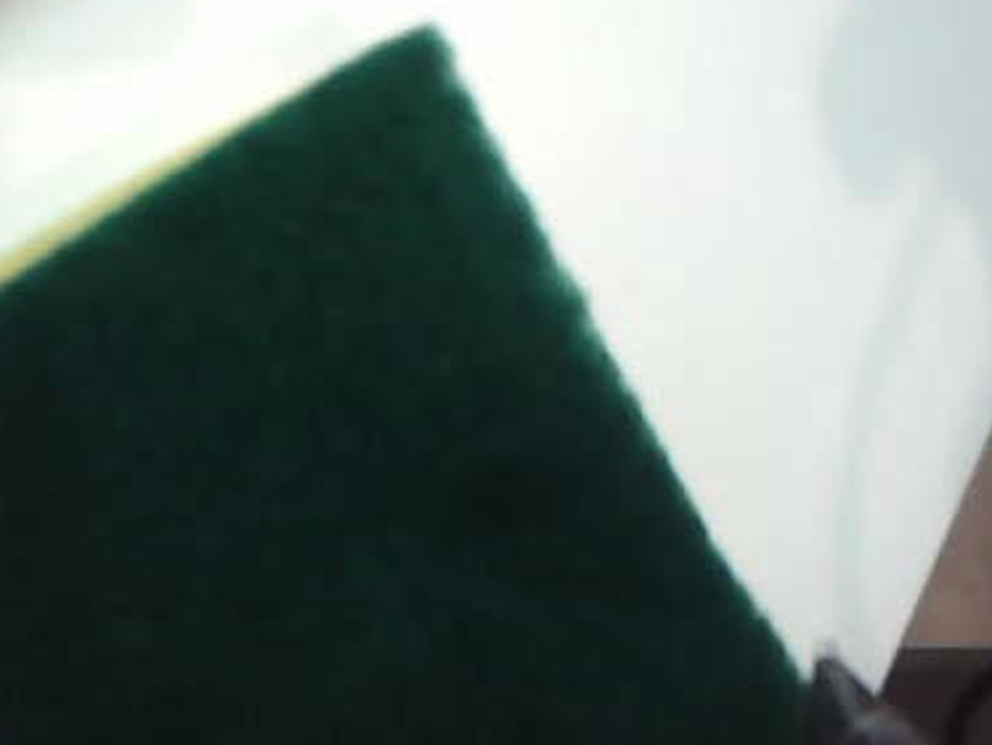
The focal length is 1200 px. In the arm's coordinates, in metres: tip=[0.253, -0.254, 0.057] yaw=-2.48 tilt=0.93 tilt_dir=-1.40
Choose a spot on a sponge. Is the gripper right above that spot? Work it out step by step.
Sponge: at (266, 523)
Where the gripper would land: (215, 676)
Offset right in the picture ≈ 0.004 m
Offset up in the picture ≈ 0.015 m
Picture right, in the arm's axes = (cos(yaw), sin(yaw)) = (cos(-2.48), sin(-2.48)) = (-0.789, -0.614)
Picture up, in the arm's axes = (-sin(yaw), cos(yaw)) = (0.614, -0.789)
Move = offset right · picture right + offset up · picture up = 0.004 · (-0.789, -0.614) + 0.015 · (0.614, -0.789) = (0.006, -0.014) m
Target = tip + move = (0.253, -0.254) + (0.006, -0.014) = (0.259, -0.268) m
Distance to move = √(0.006² + (-0.014)²) = 0.015 m
Lined up (within 0.02 m)? 0.015 < 0.02, so yes
